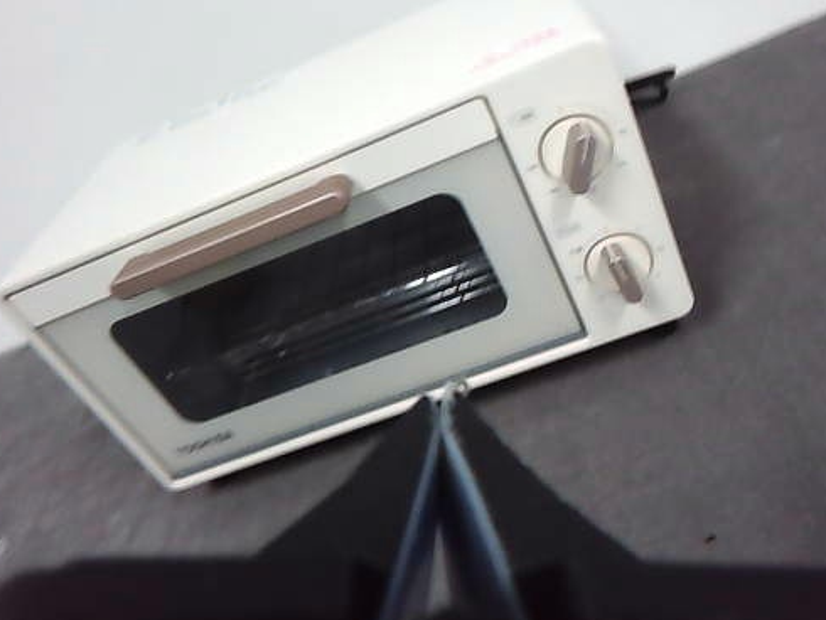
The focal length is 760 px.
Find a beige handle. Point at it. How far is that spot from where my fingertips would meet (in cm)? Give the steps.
Where the fingertips would meet: pixel (445, 412), depth ≈ 13.4 cm
Beige handle: pixel (326, 199), depth ≈ 36.5 cm
Forward = object depth - fingertip depth = 36.5 - 13.4 = 23.1 cm
Right of the fingertips ≈ -5.8 cm
Down from the fingertips ≈ -5.8 cm
Total distance = √(forward² + right² + down²) = √(23.1² + (-5.8)² + (-5.8)²) = 24.5 cm
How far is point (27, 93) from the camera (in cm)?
74.8
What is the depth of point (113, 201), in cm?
46.2
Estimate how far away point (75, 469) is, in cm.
62.1
